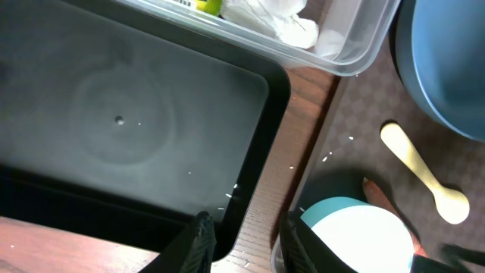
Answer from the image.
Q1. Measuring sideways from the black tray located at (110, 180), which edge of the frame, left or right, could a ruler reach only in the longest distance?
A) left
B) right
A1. B

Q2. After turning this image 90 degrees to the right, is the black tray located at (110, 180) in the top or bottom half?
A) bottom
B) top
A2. B

